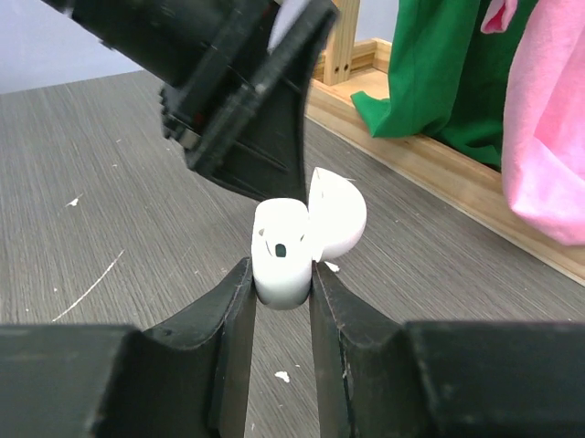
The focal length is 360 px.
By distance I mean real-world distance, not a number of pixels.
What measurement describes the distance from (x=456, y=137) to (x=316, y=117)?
0.600ft

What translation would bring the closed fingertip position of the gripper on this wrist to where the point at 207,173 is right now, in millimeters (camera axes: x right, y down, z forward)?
(-38, -42, 28)

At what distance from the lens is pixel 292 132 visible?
0.640 ft

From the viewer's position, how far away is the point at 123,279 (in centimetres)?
29.9

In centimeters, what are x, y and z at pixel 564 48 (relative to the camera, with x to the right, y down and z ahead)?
(17.1, -10.8, 22.0)

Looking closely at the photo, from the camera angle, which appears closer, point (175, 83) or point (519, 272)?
point (175, 83)

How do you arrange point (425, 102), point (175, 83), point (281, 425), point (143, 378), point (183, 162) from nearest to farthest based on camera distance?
point (143, 378) < point (175, 83) < point (281, 425) < point (425, 102) < point (183, 162)

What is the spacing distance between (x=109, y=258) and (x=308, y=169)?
0.764 ft

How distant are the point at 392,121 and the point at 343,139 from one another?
0.118 meters

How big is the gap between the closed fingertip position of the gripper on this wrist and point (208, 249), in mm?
192

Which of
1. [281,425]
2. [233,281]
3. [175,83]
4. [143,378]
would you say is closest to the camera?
[143,378]

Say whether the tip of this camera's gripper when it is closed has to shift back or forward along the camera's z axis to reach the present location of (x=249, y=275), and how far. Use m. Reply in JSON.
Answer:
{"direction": "back", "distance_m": 0.026}

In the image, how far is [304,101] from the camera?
7.12 inches

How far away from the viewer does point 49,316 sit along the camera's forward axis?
0.272 metres

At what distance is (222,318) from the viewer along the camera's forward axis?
0.085 metres

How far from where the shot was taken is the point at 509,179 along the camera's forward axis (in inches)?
10.84

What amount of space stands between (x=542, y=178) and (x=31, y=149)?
540 millimetres

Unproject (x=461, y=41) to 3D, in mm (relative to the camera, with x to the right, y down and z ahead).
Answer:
(155, -163, 318)

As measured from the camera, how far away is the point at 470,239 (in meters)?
0.350

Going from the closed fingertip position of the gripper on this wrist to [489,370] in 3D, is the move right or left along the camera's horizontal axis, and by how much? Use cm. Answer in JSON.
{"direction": "right", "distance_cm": 2.0}

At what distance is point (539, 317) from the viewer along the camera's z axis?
288mm

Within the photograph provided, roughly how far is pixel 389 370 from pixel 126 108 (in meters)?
0.569

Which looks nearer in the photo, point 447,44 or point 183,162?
point 447,44

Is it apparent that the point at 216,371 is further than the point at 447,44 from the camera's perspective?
No

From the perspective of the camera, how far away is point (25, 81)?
0.593 m

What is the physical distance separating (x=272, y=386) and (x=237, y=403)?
159mm

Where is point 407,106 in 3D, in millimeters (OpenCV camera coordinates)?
(117, -114, 349)
